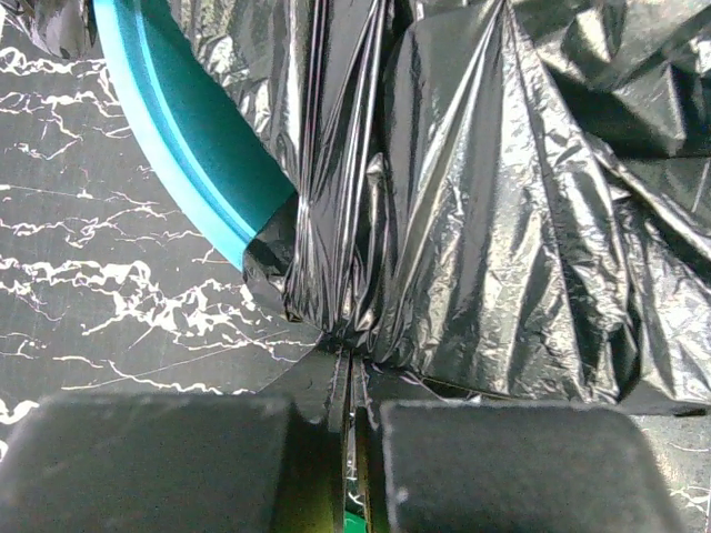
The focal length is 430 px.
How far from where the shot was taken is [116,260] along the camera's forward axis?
410 millimetres

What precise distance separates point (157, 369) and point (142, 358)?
18 mm

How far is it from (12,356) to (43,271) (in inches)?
3.51

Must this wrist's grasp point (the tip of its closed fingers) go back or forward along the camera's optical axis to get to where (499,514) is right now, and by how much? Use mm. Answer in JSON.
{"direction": "back", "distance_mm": 115}

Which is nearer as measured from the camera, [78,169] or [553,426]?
[553,426]

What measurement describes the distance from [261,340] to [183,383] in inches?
3.31

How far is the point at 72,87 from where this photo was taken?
43.1 centimetres

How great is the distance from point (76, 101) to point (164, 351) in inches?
10.52

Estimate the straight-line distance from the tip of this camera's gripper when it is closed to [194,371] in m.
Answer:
0.291

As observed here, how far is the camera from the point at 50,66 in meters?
0.436

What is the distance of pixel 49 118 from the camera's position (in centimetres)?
43.2

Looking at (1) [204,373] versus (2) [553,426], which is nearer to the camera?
(2) [553,426]

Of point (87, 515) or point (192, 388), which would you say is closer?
point (87, 515)

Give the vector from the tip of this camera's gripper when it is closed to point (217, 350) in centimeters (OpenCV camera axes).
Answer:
(-12.4, 5.3, 24.0)

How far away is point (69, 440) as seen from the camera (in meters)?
0.032

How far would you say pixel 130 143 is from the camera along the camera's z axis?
16.40 inches

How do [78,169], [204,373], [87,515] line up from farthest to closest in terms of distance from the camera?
[78,169] > [204,373] > [87,515]

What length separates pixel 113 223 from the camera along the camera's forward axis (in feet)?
1.356

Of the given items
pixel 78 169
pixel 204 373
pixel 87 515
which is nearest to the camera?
pixel 87 515

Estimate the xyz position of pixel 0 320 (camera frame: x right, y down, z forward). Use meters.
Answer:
(-0.354, 0.049, 0.425)

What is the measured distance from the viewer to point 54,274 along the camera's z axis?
419 mm

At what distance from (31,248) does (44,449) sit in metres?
0.496

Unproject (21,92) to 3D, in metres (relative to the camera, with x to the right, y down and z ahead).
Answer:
(-0.344, -0.182, 0.439)

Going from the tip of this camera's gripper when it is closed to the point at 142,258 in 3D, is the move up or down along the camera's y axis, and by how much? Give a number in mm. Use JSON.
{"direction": "up", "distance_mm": 31}

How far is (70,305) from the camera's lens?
0.414 metres

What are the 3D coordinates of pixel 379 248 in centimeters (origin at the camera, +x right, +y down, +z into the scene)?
(0.5, -0.5, 9.6)

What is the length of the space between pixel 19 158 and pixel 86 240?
0.117 meters
